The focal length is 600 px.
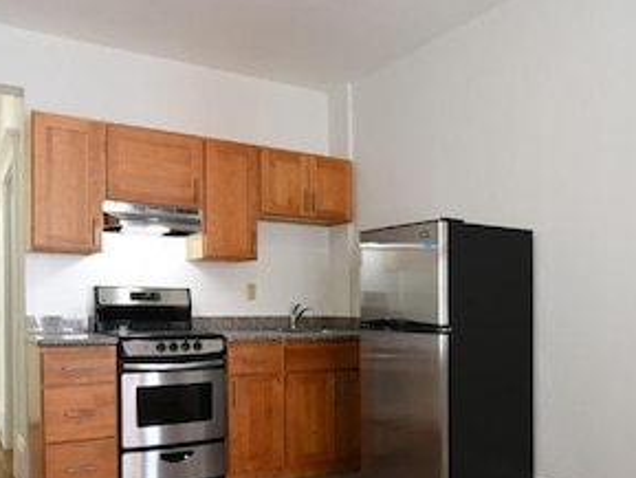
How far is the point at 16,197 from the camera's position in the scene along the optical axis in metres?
3.97

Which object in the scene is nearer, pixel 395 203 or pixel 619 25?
pixel 619 25

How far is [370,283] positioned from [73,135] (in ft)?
6.41

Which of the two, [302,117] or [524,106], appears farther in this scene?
[302,117]

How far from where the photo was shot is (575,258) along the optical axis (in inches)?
116

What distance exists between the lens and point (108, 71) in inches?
156

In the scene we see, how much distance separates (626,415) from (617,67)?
1.54 meters

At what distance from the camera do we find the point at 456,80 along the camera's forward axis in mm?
3728

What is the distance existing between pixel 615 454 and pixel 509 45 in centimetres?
213

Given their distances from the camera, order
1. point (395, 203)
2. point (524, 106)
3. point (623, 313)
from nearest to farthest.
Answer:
point (623, 313), point (524, 106), point (395, 203)

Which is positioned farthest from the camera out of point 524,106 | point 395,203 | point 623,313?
point 395,203

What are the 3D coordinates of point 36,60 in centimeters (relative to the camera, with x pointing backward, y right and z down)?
(-373, -169, -104)

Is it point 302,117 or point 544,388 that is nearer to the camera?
point 544,388

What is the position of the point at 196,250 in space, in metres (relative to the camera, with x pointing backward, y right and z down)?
(-4.08, -0.83, 0.09)

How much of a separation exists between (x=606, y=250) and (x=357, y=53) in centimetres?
209

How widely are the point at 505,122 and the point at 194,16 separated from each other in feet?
5.95

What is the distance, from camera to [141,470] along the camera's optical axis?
130 inches

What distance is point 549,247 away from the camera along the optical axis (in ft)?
10.1

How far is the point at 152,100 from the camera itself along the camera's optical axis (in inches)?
161

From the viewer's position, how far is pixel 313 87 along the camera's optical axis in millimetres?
4801

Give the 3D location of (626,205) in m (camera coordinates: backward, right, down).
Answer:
(-2.78, 1.35, -0.12)

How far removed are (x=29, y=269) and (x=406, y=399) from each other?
7.88 ft

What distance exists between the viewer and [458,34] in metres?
3.74
